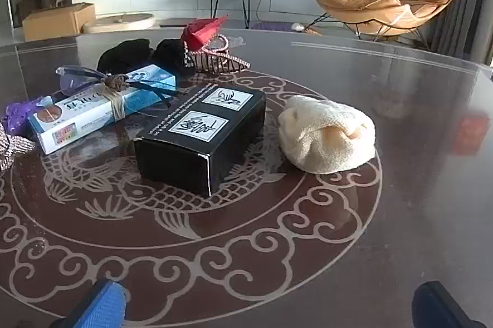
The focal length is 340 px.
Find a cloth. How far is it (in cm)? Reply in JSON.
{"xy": [323, 137], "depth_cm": 21.9}
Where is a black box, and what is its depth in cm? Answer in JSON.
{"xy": [193, 147], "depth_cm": 21.1}
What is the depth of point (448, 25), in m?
2.14
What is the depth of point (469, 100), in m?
0.41
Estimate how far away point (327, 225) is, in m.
0.21
